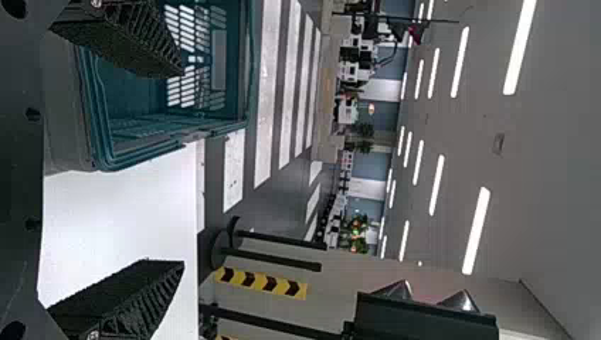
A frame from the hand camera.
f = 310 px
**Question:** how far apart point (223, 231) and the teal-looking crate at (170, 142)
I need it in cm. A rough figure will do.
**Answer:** ~243 cm

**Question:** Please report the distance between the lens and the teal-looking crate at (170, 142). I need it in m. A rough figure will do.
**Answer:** ~0.30 m

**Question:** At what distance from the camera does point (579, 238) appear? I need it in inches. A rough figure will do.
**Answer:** ~87 in

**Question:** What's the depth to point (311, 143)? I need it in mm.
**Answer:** ~6566 mm

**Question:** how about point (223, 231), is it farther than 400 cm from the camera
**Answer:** no

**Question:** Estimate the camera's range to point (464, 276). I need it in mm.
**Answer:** ~2846 mm

